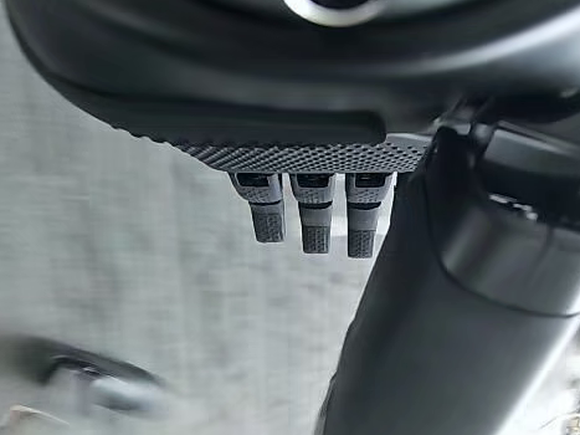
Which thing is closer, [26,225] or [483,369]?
[483,369]

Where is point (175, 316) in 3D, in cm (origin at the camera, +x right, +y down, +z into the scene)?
(-20.2, 17.9, 70.4)

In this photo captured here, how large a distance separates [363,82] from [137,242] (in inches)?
25.50

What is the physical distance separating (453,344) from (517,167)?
0.108 feet

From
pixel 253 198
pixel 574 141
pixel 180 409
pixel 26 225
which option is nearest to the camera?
pixel 574 141

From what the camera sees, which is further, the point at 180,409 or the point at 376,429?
the point at 180,409

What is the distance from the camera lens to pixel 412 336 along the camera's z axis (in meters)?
0.067

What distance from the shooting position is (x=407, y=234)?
6.7 centimetres

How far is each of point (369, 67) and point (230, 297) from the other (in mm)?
732

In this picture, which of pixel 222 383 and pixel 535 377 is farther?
pixel 222 383

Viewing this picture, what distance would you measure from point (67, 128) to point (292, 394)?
70.1cm

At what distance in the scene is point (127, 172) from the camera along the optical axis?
2.048 ft

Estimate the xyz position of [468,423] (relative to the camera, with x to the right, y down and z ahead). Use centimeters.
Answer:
(3.4, 3.9, 6.6)

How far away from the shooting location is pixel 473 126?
0.195 feet

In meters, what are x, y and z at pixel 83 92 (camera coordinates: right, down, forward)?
(-0.033, -0.020, 0.069)

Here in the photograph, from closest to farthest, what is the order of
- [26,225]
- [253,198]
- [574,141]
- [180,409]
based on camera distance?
[574,141] → [253,198] → [26,225] → [180,409]

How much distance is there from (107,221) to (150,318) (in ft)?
0.594

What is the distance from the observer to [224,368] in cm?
77.5

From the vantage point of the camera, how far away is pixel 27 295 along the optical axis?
23.21 inches

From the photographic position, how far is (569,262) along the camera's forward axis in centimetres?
5.2

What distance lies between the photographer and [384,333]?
7.1cm

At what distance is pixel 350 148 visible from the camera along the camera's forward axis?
84 millimetres

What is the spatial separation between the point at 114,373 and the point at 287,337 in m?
0.340
